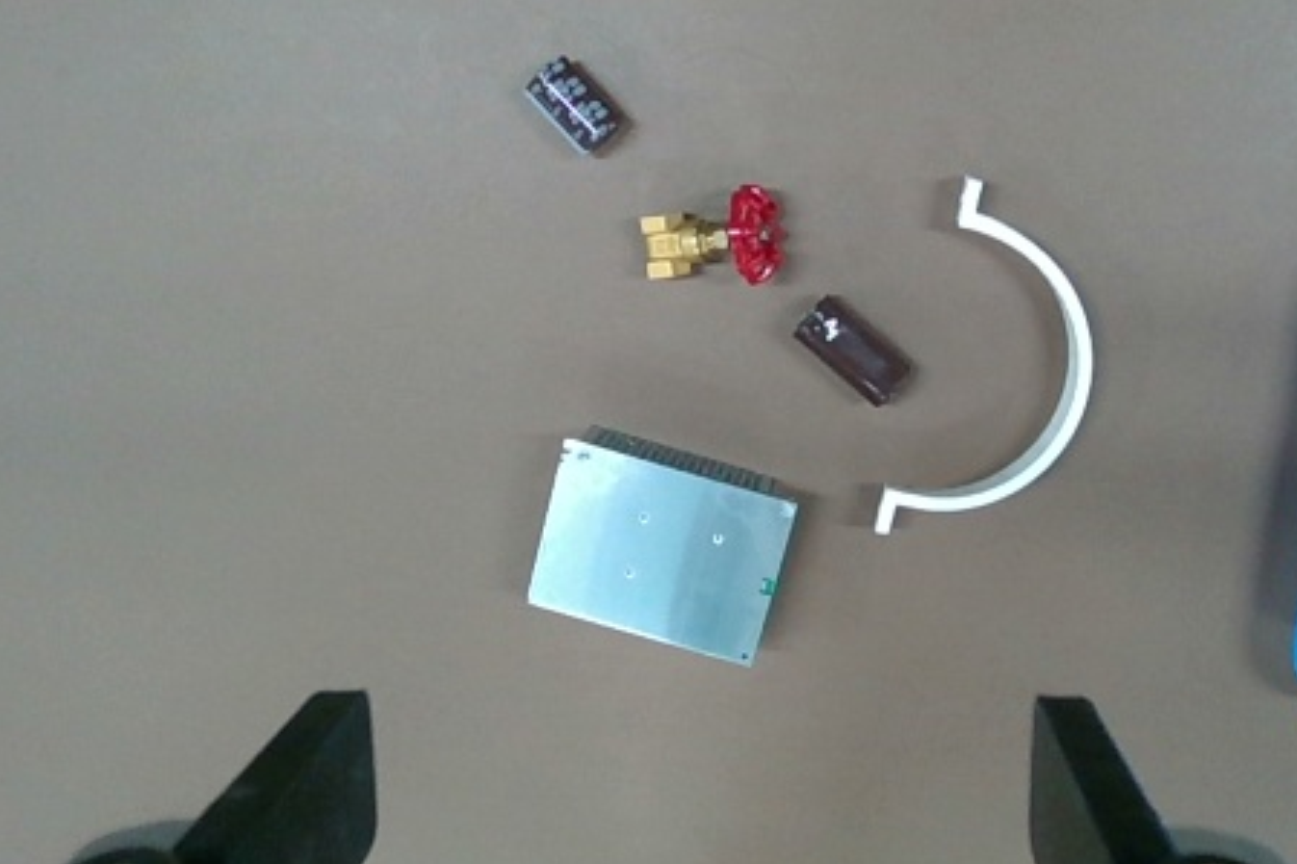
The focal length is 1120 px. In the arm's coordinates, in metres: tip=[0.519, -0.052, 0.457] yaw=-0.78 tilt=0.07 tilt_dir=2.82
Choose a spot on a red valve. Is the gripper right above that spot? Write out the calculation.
Red valve: at (752, 226)
Where the gripper would land: (806, 350)
Error right in the image ≈ -0.026 m
Error up in the image ≈ 0.067 m
Image right, in the arm's axes = (cos(yaw), sin(yaw)) = (cos(-0.78), sin(-0.78)) = (0.711, -0.703)
Image up, in the arm's axes = (-sin(yaw), cos(yaw)) = (0.703, 0.711)
Move = error right × image right + error up × image up = -0.026 × (0.711, -0.703) + 0.067 × (0.703, 0.711) = (0.029, 0.066) m
Goal = tip + move = (0.519, -0.052) + (0.029, 0.066) = (0.548, 0.014) m
Distance to move = √(0.029² + 0.066²) = 0.072 m
Lined up (within 0.02 m)? 0.072 ≥ 0.02, so no
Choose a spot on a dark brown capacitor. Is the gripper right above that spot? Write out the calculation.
Dark brown capacitor: at (836, 333)
Where the gripper would land: (806, 350)
Error right in the image ≈ 0.016 m
Error up in the image ≈ 0.009 m
Image right, in the arm's axes = (cos(yaw), sin(yaw)) = (cos(-0.78), sin(-0.78)) = (0.711, -0.703)
Image up, in the arm's axes = (-sin(yaw), cos(yaw)) = (0.703, 0.711)
Move = error right × image right + error up × image up = 0.016 × (0.711, -0.703) + 0.009 × (0.703, 0.711) = (0.018, -0.005) m
Goal = tip + move = (0.519, -0.052) + (0.018, -0.005) = (0.537, -0.057) m
Distance to move = √(0.018² + (-0.005)²) = 0.019 m
Lined up (within 0.02 m)? 0.019 < 0.02, so yes
